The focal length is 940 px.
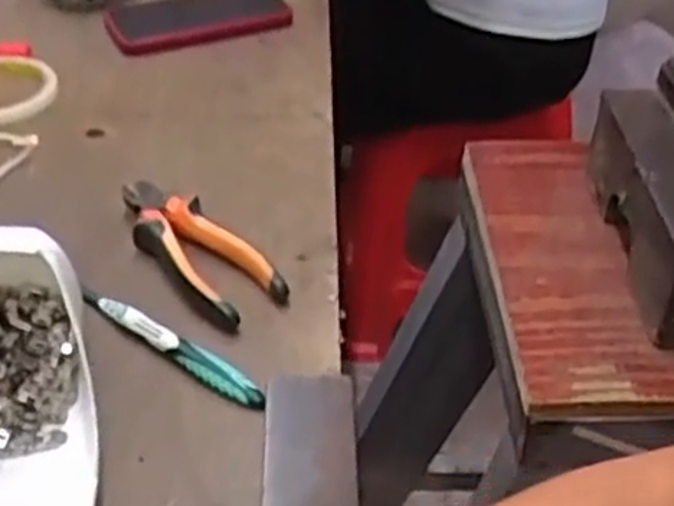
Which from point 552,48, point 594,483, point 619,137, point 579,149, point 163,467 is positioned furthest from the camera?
point 552,48

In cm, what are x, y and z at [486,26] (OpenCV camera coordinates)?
(19.8, -29.9, 123.9)

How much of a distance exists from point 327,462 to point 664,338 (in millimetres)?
259

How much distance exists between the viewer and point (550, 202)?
74.7cm

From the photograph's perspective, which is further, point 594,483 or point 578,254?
point 578,254

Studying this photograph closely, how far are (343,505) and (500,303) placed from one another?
0.23m

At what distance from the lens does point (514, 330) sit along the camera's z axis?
2.080 feet

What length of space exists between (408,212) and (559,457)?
120.9cm

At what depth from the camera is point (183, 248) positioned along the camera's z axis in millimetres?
624

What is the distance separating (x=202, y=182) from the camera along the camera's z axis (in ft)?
2.16

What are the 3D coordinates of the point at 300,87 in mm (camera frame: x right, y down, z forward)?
(-31, -143, 811)

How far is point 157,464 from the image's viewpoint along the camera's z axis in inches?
19.87

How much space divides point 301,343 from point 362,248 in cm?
128.0

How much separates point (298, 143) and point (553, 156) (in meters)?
0.22

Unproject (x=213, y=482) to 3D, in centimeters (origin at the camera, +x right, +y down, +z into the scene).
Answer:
(-6.5, 12.1, 49.4)

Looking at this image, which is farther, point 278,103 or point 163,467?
point 278,103

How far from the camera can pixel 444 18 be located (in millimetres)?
1229

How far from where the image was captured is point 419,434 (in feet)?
3.43

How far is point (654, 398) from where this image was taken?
593 millimetres

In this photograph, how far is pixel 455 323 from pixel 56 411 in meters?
0.49

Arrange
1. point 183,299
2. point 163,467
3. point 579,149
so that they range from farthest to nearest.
point 579,149
point 183,299
point 163,467

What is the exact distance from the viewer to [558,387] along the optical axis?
0.59 metres
